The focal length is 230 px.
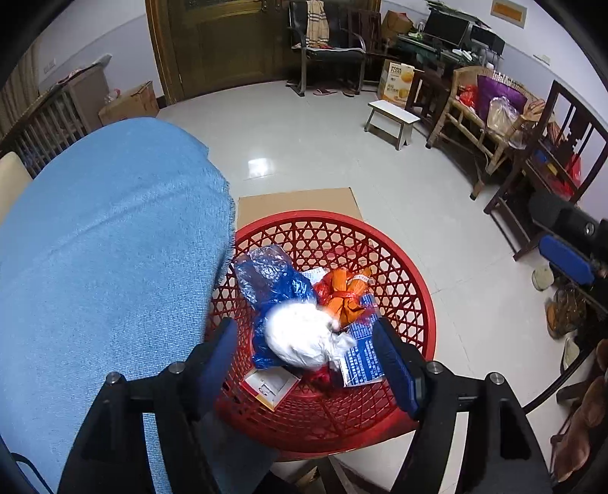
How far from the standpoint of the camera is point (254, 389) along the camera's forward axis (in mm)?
221

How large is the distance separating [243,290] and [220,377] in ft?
0.521

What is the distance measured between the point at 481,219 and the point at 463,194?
0.197 m

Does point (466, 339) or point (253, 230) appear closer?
point (253, 230)

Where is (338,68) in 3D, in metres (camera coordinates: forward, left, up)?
(1.888, -0.382, 2.079)

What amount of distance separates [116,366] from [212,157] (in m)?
1.342

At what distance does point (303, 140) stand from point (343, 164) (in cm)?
32.4

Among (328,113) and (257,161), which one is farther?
(328,113)

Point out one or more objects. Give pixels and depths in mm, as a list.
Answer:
- blurred white wad [300, 334]: 202 mm
- red basket [414, 281]: 228 mm

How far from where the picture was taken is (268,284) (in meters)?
0.235

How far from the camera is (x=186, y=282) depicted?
0.161 m

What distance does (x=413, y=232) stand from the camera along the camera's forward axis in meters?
0.965

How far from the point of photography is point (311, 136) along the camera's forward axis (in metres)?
1.316

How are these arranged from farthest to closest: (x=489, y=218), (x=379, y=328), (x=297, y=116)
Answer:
1. (x=297, y=116)
2. (x=489, y=218)
3. (x=379, y=328)

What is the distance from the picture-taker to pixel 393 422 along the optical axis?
0.154 m

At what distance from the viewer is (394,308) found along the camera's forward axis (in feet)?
0.844

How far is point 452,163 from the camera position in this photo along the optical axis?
50.49 inches

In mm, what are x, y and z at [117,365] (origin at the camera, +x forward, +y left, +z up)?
(123, 142, -81)
